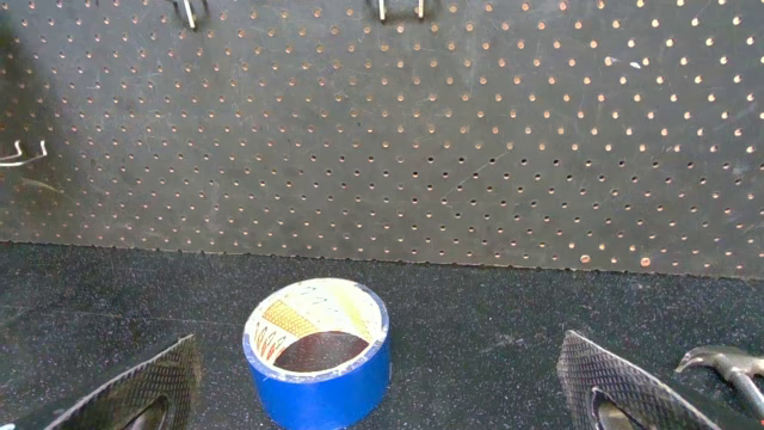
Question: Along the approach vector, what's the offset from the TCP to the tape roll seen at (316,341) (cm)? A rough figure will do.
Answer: 14

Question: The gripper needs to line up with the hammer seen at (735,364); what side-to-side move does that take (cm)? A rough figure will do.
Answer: 23 right

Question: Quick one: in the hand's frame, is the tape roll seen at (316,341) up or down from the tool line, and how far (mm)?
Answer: 150 down

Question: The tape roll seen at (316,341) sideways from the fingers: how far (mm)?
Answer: 51 left

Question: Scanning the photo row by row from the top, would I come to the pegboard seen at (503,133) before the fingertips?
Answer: yes

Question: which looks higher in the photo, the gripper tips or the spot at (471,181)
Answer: the spot at (471,181)

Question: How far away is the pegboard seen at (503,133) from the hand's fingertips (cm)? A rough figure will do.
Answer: 26

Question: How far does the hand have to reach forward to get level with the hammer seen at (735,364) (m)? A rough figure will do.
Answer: 0.11

